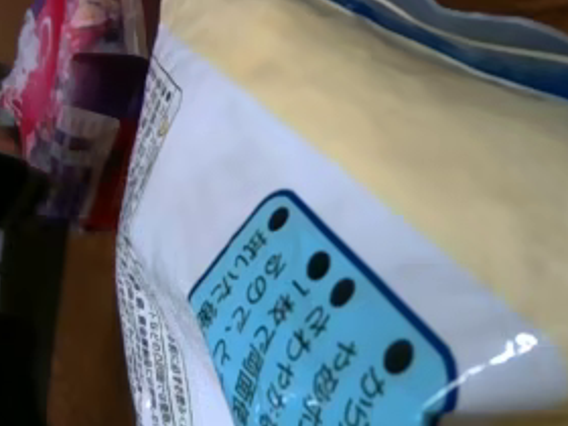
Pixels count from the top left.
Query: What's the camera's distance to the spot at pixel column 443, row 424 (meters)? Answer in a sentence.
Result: The z-distance from the camera to the spot at pixel column 443, row 424 is 0.071 m.
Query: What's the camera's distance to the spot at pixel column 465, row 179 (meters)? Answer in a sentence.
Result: The z-distance from the camera to the spot at pixel column 465, row 179 is 0.084 m.
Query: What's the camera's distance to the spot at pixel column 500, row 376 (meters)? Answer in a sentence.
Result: The z-distance from the camera to the spot at pixel column 500, row 376 is 0.070 m.
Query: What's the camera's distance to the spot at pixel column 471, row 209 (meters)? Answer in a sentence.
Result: The z-distance from the camera to the spot at pixel column 471, row 209 is 0.082 m.
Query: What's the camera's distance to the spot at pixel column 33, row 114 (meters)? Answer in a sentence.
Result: The z-distance from the camera to the spot at pixel column 33, row 114 is 0.348 m.
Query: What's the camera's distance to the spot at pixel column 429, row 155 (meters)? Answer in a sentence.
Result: The z-distance from the camera to the spot at pixel column 429, row 155 is 0.088 m.
